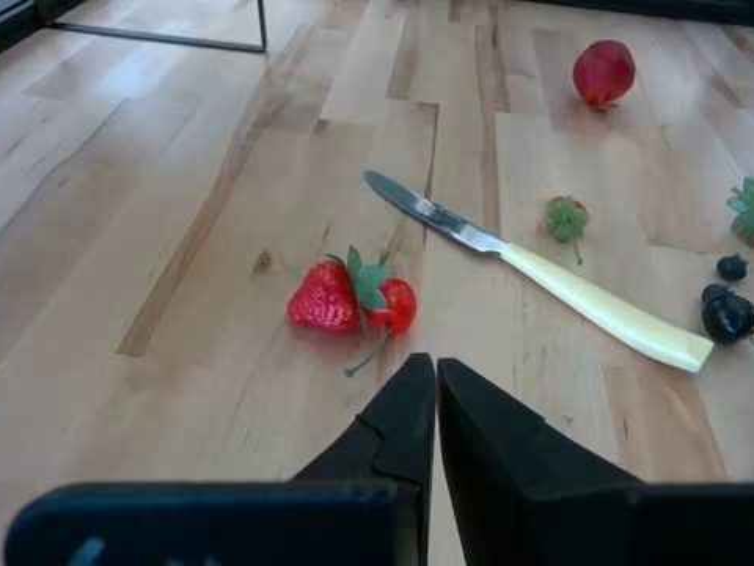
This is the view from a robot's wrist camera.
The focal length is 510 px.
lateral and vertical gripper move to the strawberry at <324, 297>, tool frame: 3.9 cm left, 2.6 cm down
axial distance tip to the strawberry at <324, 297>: 11.4 cm
